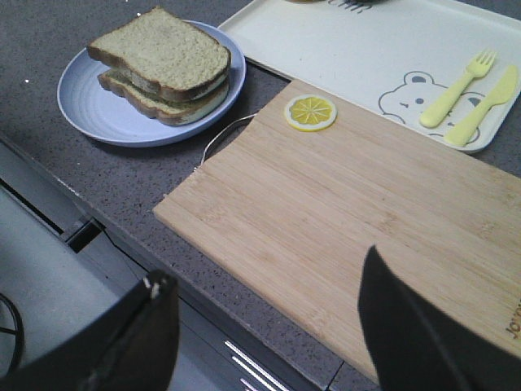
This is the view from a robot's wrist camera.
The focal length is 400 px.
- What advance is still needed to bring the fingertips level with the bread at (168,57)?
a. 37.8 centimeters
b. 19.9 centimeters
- a.
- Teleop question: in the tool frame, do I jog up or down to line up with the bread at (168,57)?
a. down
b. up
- b.
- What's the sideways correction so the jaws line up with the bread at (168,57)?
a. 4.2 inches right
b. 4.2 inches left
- b.
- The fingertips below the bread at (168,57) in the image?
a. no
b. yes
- b.
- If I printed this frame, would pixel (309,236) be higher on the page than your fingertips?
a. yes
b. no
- a.
